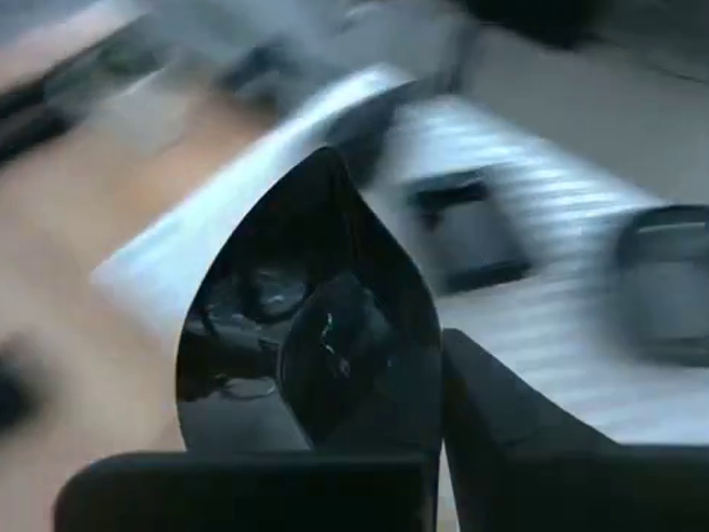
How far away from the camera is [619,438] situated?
0.194 meters

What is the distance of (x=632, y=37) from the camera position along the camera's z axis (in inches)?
86.59

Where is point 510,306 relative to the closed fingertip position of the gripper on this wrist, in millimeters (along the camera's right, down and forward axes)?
(57, 0, 122)

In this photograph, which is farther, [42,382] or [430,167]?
[42,382]

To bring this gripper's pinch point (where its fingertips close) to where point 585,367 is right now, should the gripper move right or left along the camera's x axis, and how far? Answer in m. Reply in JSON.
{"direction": "right", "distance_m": 0.087}

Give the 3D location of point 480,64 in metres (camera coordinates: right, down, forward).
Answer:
(0.541, -0.860, 2.014)

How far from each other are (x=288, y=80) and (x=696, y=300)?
1.522ft

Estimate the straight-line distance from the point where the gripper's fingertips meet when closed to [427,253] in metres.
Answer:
0.134

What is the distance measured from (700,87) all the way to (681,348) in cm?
243.1

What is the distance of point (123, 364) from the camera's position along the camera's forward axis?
0.353m

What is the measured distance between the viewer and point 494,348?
0.711 ft

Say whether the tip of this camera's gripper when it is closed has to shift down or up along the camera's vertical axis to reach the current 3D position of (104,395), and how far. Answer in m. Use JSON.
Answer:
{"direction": "down", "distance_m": 0.069}

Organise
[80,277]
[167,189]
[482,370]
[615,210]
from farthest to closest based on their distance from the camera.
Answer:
[167,189] → [80,277] → [615,210] → [482,370]

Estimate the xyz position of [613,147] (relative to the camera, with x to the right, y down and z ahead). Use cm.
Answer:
(98.9, -45.3, 175.2)

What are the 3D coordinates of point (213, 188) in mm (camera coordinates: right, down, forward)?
(-75, -42, 266)

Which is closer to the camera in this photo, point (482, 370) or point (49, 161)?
point (482, 370)

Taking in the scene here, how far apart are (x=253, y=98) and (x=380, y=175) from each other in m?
0.304

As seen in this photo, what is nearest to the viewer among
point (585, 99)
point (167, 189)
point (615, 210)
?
point (615, 210)

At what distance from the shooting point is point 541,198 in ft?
0.892

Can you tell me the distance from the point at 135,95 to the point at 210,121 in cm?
8.0

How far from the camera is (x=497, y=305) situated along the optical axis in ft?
0.753

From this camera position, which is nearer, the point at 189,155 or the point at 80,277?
the point at 80,277

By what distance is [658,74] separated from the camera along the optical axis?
6.710ft

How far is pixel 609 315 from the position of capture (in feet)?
0.747

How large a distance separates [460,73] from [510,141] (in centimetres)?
181.3

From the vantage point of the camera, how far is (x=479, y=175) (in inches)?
9.67

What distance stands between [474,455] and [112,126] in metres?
0.486
